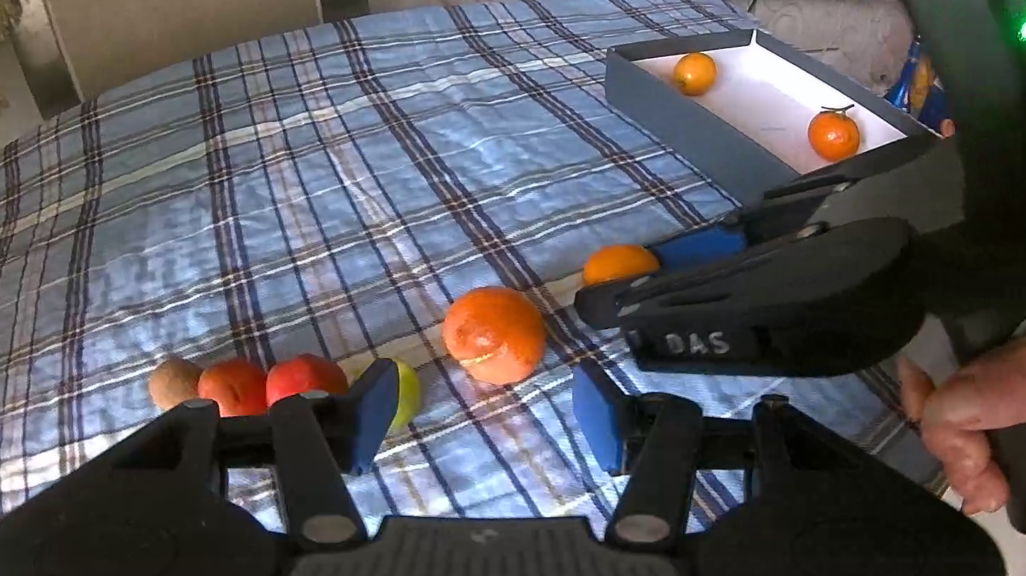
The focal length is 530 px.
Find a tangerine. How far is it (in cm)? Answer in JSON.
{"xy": [493, 332], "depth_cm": 18.9}
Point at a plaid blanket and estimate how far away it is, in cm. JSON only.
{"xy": [268, 200], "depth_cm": 29.3}
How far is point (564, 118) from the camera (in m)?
0.35
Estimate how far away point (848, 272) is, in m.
0.09
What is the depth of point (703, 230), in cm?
20.4
